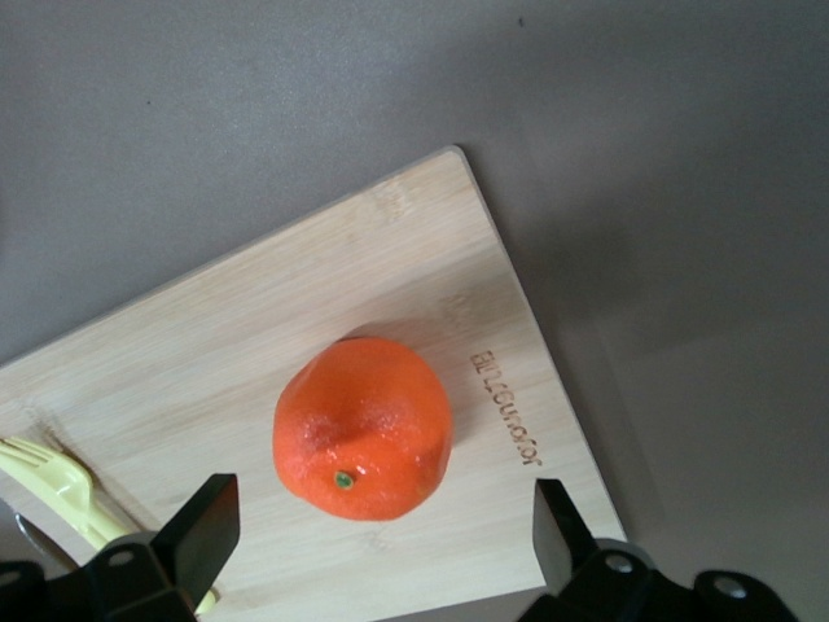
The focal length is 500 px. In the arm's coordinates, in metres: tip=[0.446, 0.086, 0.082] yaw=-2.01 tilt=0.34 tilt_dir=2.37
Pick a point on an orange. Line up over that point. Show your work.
Orange: at (363, 428)
Going straight down, the gripper lands at: (396, 465)
Error right in the picture ≈ -0.011 m
Error up in the picture ≈ 0.015 m
Picture right, in the arm's axes = (cos(yaw), sin(yaw)) = (cos(-2.01), sin(-2.01)) = (-0.425, -0.905)
Picture up, in the arm's axes = (-sin(yaw), cos(yaw)) = (0.905, -0.425)
Move = error right * picture right + error up * picture up = -0.011 * (-0.425, -0.905) + 0.015 * (0.905, -0.425) = (0.018, 0.004) m
Target = tip + move = (0.446, 0.086) + (0.018, 0.004) = (0.464, 0.090) m
Length of the move = sqrt(0.018^2 + 0.004^2) = 0.018 m
Lined up to begin with (within 0.02 m)? 0.018 < 0.02, so yes
